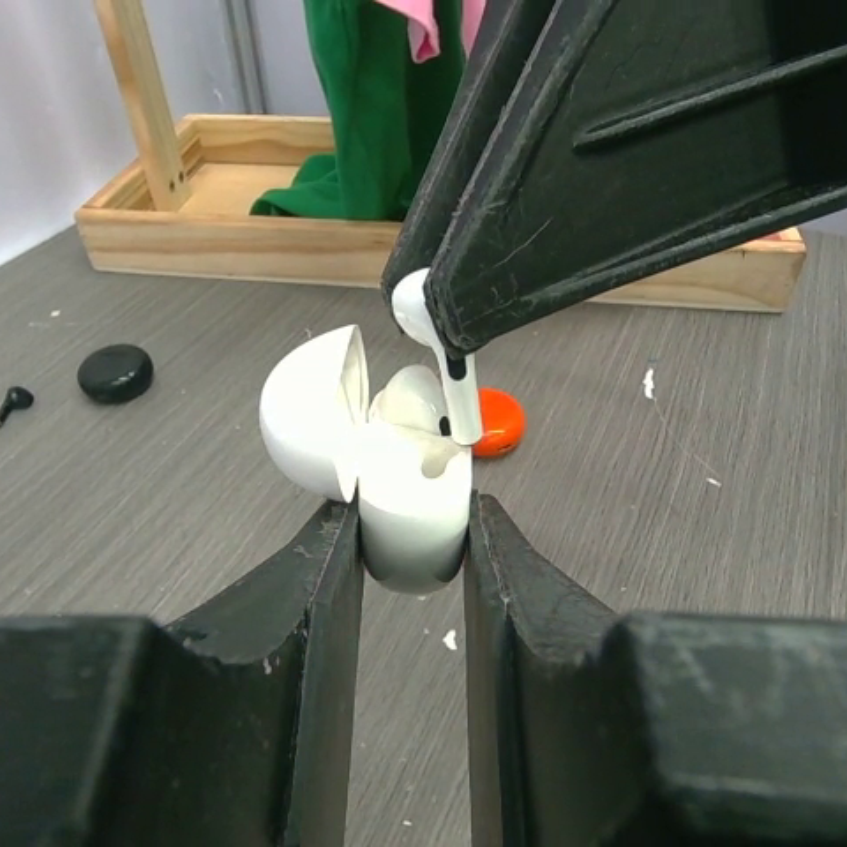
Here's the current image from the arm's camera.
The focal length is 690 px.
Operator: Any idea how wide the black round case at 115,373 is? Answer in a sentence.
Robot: The black round case at 115,373 measures 47 millimeters across.
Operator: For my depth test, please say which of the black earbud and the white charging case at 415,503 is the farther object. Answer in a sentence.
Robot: As for the black earbud and the white charging case at 415,503, the farther away is the black earbud.
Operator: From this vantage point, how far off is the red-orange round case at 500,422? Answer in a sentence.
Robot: Looking through the camera, the red-orange round case at 500,422 is about 412 millimeters away.
